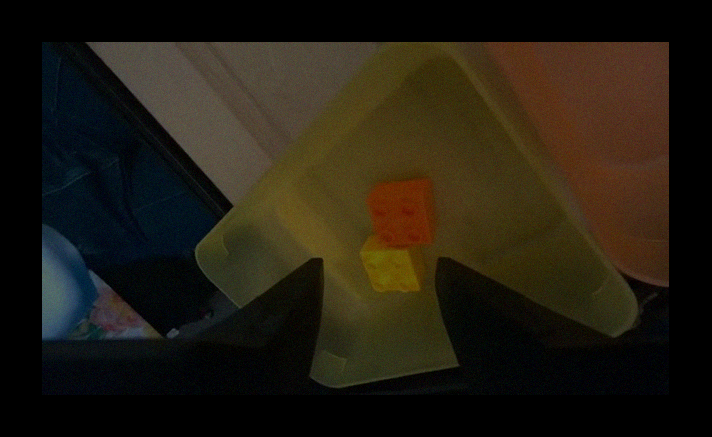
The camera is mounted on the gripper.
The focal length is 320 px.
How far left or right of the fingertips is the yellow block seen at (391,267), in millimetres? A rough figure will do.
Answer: right 11mm
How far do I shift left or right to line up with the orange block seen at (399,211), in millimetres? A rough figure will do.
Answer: right 12mm
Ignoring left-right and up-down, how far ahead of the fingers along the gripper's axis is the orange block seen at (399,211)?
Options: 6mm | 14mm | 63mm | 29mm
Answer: 63mm
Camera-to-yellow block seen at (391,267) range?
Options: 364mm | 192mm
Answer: 192mm
